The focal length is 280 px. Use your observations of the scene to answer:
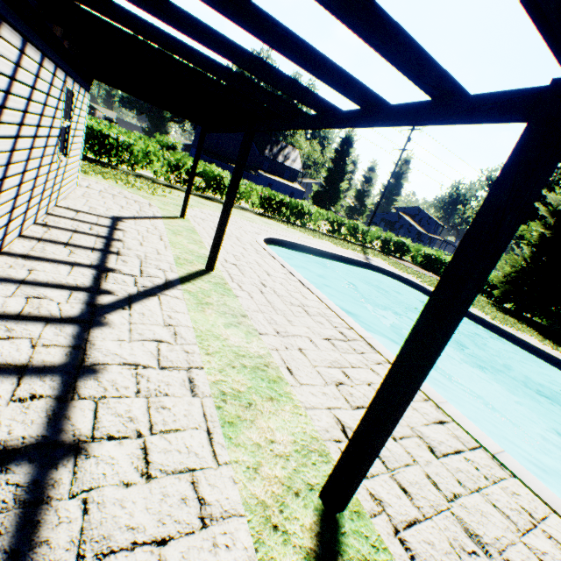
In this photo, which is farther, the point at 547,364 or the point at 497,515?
the point at 547,364

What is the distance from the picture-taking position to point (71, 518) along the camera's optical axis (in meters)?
1.60

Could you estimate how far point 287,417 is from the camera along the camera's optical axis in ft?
9.57

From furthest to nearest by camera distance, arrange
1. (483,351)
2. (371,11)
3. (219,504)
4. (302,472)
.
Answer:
(483,351) > (302,472) > (219,504) > (371,11)

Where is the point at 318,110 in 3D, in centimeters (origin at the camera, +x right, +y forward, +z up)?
(44, 325, 197)

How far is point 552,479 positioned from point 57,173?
14.5 m

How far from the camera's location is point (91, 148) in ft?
48.9

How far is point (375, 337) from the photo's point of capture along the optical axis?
1394 centimetres

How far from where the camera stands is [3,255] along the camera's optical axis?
3.83 meters

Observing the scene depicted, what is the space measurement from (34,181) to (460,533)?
284 inches

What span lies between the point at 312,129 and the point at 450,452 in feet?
13.7

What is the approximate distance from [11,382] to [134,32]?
3.52 m

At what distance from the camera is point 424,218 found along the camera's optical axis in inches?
2763

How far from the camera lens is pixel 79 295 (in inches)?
141

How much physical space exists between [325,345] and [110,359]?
3135 millimetres

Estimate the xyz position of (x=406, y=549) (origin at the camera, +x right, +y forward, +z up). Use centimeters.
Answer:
(94, 210, -201)

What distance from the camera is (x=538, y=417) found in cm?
1059

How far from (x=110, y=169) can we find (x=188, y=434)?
15403 mm

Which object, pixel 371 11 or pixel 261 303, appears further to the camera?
pixel 261 303

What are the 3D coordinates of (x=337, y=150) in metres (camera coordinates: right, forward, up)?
(9.89, 49.06, 22.77)

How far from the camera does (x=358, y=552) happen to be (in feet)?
6.47

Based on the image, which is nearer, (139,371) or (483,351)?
(139,371)

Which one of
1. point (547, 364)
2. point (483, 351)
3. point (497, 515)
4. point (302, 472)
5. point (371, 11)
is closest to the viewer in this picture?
point (371, 11)
